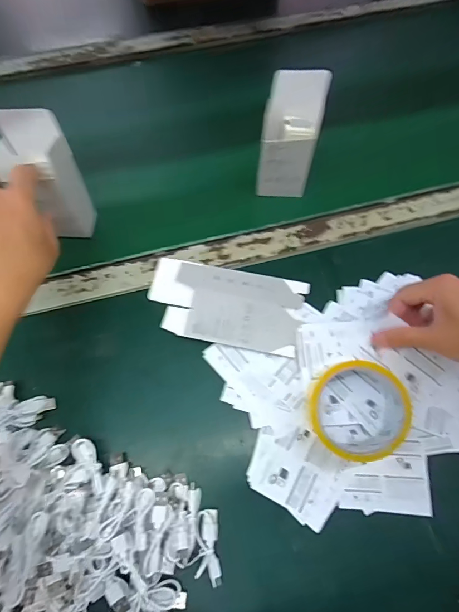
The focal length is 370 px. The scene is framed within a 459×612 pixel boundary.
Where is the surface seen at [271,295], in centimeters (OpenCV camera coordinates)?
(5.0, -1.2, 44.7)

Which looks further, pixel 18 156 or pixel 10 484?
pixel 18 156

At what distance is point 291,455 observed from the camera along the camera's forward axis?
38.8 cm

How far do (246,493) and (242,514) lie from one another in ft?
0.06

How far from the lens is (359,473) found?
385 millimetres

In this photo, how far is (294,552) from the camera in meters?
0.36

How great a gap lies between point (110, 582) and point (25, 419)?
0.580 feet

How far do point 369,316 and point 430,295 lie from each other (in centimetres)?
7.8

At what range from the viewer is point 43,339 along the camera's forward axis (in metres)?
0.43

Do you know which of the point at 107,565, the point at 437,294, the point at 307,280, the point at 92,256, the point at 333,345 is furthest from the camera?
the point at 92,256

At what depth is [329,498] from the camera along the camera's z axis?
375 mm

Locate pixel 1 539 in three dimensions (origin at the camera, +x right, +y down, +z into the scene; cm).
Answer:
(-19.6, 20.1, 32.2)

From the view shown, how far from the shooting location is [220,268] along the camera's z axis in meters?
0.46

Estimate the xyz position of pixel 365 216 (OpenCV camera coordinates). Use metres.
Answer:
(0.183, -0.120, 0.502)

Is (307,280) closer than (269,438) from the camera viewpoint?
No

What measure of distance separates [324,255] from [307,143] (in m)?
0.14

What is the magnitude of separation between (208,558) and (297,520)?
3.62 inches

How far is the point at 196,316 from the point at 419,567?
0.33 m

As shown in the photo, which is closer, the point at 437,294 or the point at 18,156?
the point at 437,294

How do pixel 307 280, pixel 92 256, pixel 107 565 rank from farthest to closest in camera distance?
pixel 92 256
pixel 307 280
pixel 107 565

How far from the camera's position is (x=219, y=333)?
0.43m

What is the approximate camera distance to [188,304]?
0.44 metres

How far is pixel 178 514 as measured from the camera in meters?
0.36
